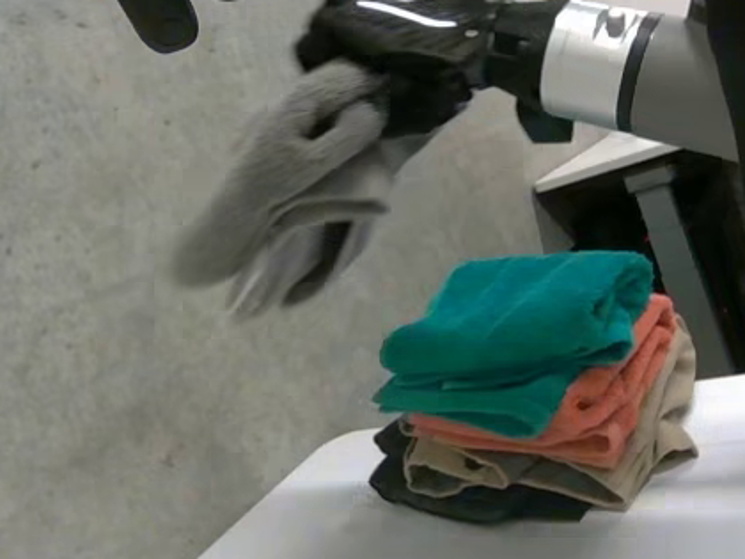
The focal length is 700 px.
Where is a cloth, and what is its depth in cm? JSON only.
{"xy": [511, 330], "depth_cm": 55.3}
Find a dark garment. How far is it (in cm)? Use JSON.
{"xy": [479, 506], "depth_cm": 58.1}
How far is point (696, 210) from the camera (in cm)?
180.2
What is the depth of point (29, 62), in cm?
72.5
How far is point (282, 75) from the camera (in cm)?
107.3
